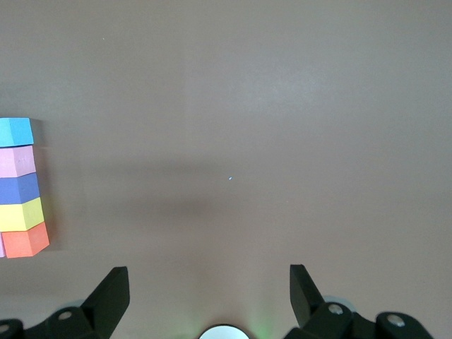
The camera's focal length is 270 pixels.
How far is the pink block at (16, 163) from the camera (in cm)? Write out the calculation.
True span ≈ 6.4 cm
Edge pixels: (15, 146), (18, 176)
Span in the image = √((18 - 15)² + (176 - 146)²) = 30 px
Depth = focal length × true span / span in the image = 270 × 6.4 / 30 = 57.6 cm
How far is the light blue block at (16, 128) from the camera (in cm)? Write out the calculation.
True span ≈ 6.0 cm
Edge pixels: (16, 118), (16, 145)
Span in the image = 145 - 118 = 27 px
Depth = focal length × true span / span in the image = 270 × 6.0 / 27 = 60.0 cm
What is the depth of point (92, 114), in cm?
61.7
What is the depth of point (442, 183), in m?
0.627
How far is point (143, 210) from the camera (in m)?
0.657
